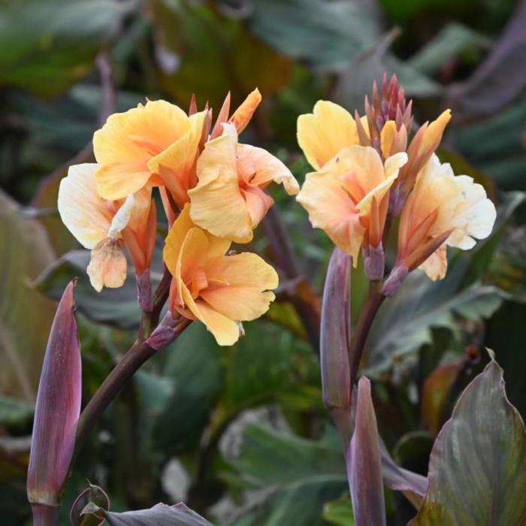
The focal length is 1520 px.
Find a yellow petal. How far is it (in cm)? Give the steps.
Location: (221, 191)
Edges: (224, 125), (225, 236)
Apparent size = √((225 − 224)² + (236 − 125)²) = 111 px
True size ≈ 8.5 cm
Distance from the camera = focal length × true size ÷ apparent size = 1520 × 8.5 ÷ 111 = 116.4 cm
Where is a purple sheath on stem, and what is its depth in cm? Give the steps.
Location: (56, 414)
Edges: (43, 522), (72, 281)
Apparent size = √((72 − 43)² + (522 − 281)²) = 243 px
True size ≈ 19.2 cm
Distance from the camera = focal length × true size ÷ apparent size = 1520 × 19.2 ÷ 243 = 120.1 cm
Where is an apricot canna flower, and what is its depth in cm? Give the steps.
Location: (216, 279)
Edges: (169, 231), (252, 318)
Apparent size = √((252 − 169)² + (318 − 231)²) = 120 px
True size ≈ 9.5 cm
Distance from the camera = focal length × true size ÷ apparent size = 1520 × 9.5 ÷ 120 = 120.3 cm
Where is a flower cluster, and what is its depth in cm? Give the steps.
Location: (189, 204)
Edges: (115, 114), (255, 317)
Apparent size = √((255 − 115)² + (317 − 114)²) = 247 px
True size ≈ 19.4 cm
Distance from the camera = focal length × true size ÷ apparent size = 1520 × 19.4 ÷ 247 = 119.4 cm
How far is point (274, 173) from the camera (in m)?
1.20
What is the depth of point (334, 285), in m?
1.29
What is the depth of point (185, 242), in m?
1.17
